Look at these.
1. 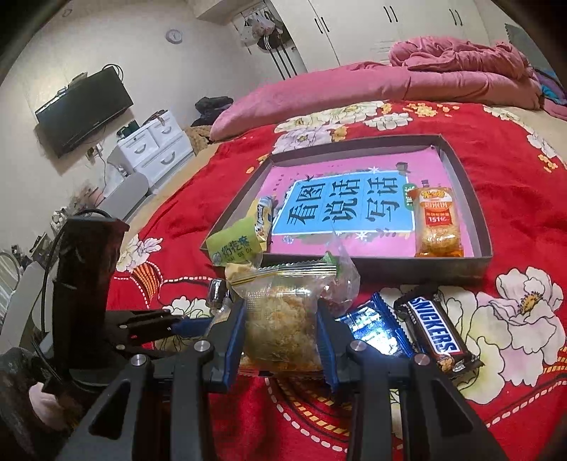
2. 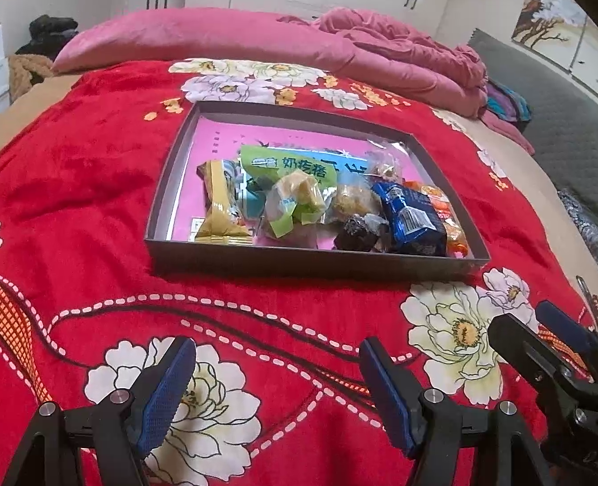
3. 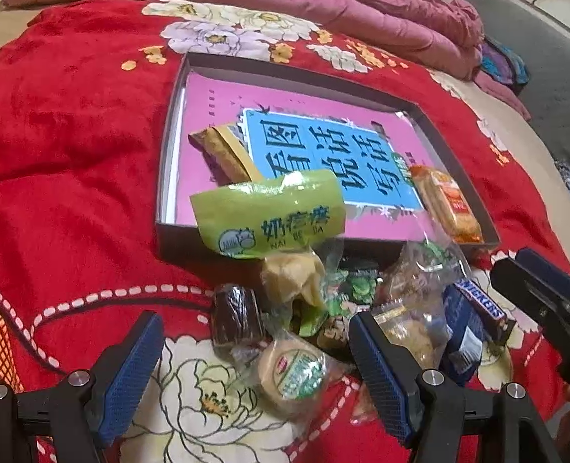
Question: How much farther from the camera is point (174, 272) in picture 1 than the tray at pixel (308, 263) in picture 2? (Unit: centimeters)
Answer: 9 cm

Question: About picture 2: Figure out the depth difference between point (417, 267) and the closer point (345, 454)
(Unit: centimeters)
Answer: roughly 9 cm

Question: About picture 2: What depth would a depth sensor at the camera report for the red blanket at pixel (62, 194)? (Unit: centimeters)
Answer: roughly 19 cm

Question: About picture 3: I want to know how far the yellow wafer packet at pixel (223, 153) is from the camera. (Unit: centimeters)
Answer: roughly 20 cm

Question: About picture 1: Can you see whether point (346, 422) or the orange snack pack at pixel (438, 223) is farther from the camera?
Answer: the orange snack pack at pixel (438, 223)

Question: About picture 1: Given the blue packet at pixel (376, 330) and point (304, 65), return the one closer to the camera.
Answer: the blue packet at pixel (376, 330)

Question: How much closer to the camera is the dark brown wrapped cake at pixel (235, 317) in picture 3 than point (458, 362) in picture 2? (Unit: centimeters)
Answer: 3 cm

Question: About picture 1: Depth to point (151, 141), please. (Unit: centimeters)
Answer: roughly 124 cm

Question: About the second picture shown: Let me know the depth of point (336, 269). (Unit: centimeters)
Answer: roughly 20 cm

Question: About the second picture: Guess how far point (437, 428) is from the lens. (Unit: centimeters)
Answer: roughly 6 cm

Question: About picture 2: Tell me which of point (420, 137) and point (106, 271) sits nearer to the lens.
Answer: point (106, 271)

